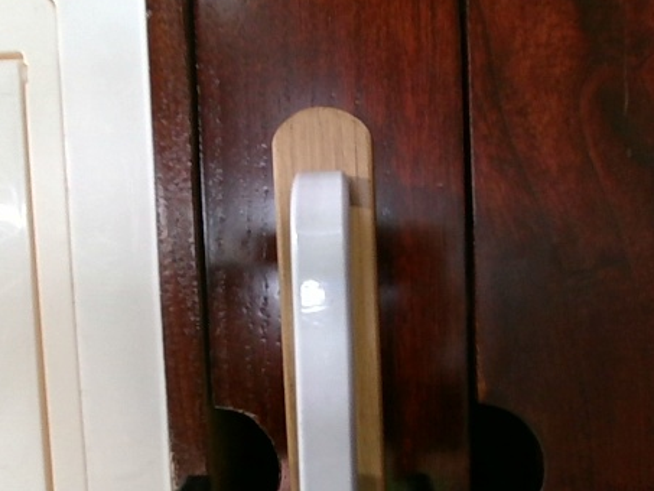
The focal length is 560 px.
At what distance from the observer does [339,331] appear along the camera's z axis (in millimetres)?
138

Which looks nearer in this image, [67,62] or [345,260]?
[345,260]

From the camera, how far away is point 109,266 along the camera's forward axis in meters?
0.177

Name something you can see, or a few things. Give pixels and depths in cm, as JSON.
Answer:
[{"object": "pale wood strip", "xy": [325, 140], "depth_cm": 16.7}, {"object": "dark half-round notch", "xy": [243, 458], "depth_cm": 17.5}, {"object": "white loop handle", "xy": [319, 371], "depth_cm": 13.8}]

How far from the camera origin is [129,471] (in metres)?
0.177

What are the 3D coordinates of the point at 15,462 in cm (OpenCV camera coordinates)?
(-10.3, 7.2, 18.1)

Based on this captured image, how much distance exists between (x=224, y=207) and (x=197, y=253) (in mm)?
17

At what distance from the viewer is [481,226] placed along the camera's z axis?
0.164 metres

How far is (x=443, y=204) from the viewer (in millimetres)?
166

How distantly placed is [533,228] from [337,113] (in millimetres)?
66

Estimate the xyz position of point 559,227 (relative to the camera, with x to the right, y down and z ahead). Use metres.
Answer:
(0.068, -0.005, 0.162)

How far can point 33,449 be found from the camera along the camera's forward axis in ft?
0.590

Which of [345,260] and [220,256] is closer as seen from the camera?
[345,260]

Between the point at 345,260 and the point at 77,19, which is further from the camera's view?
the point at 77,19

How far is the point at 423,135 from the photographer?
167 mm

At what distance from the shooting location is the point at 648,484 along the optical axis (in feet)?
0.525

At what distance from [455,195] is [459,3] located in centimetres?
5.5
